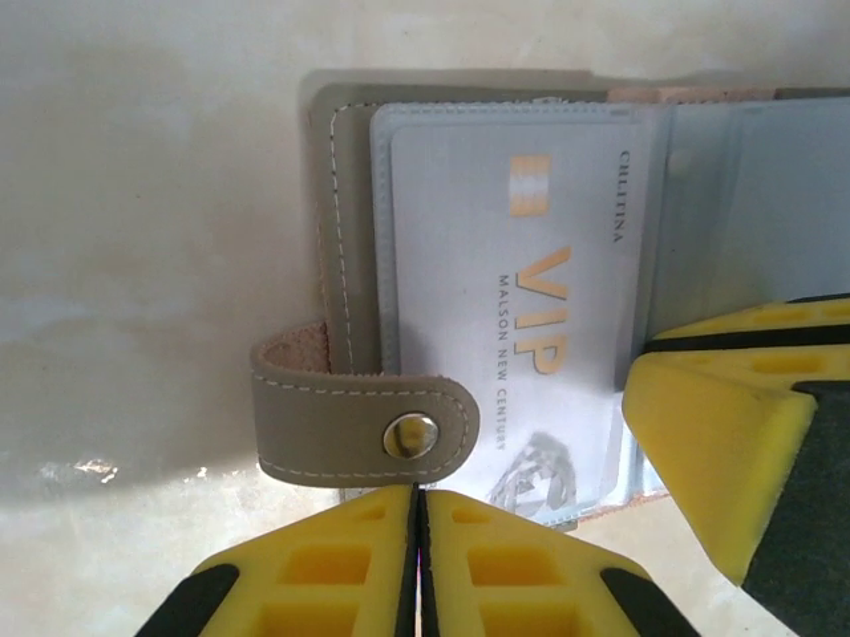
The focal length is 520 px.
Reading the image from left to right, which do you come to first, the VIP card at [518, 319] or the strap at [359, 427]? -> The strap
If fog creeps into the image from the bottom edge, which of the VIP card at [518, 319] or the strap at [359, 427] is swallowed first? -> The strap
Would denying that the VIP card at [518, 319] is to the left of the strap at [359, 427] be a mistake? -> No
